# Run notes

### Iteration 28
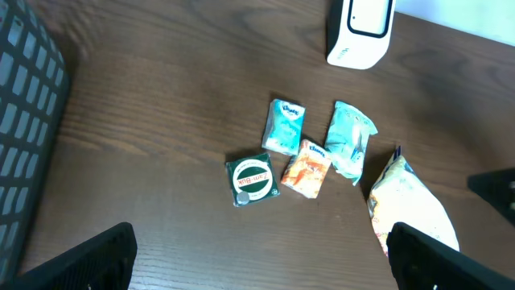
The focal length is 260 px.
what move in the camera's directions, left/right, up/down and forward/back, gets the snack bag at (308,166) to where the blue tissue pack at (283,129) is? Left by 0.036 m / up by 0.052 m / back by 0.003 m

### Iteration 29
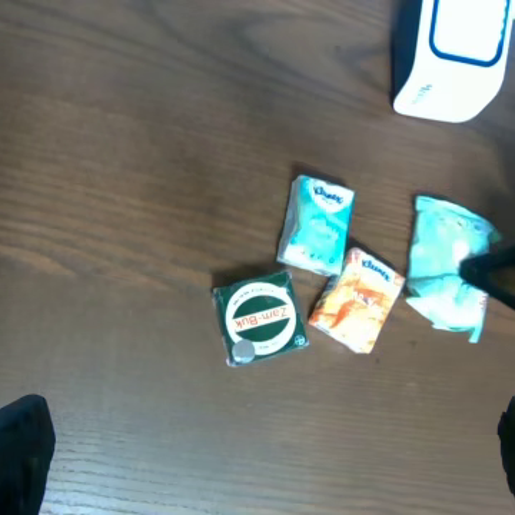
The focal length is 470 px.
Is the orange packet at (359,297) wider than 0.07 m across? No

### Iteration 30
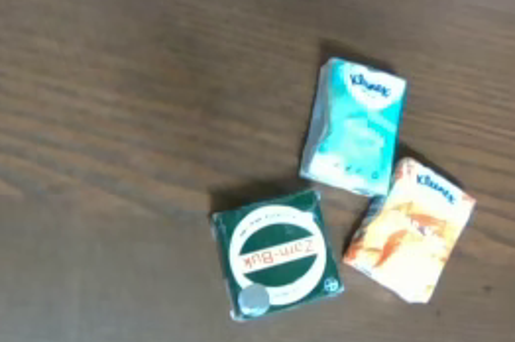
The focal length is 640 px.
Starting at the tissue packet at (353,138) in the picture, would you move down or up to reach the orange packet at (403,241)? Down
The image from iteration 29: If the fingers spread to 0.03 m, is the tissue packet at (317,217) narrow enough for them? No
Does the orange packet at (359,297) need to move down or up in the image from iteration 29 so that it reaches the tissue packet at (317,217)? Up
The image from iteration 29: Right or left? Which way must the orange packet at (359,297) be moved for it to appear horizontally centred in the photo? Left
